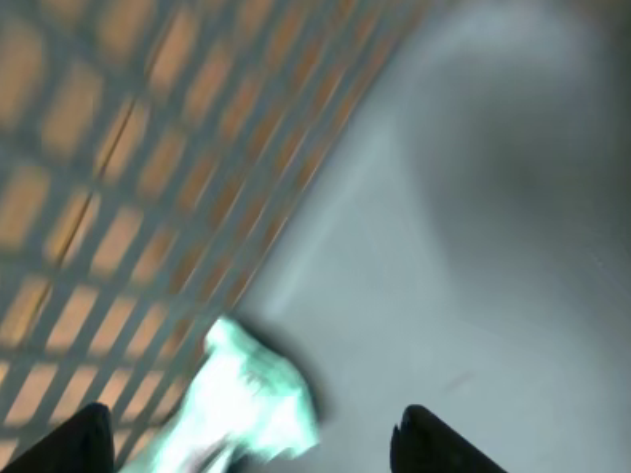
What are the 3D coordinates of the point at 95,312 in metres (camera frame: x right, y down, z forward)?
(-0.093, 0.032, 0.208)

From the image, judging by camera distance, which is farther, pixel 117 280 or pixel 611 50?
pixel 611 50

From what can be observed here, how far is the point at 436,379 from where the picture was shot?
0.26 meters

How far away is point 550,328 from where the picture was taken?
9.75 inches

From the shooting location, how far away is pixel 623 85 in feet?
0.89

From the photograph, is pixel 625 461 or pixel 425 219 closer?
pixel 625 461

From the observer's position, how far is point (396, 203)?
0.941ft

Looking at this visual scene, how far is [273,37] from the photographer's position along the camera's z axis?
0.22 m

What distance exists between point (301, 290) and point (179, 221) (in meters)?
0.10

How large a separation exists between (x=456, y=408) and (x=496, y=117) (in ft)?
0.48

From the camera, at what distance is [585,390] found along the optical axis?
9.39 inches

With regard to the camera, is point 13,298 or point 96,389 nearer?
point 13,298

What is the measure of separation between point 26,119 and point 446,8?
23.8 cm

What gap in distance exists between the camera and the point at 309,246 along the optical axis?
0.981 feet

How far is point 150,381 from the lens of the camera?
0.26 m

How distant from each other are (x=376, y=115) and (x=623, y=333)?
0.16 meters

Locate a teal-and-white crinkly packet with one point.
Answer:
(221,425)

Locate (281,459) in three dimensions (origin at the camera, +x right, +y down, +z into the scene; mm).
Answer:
(-19, 120, 276)
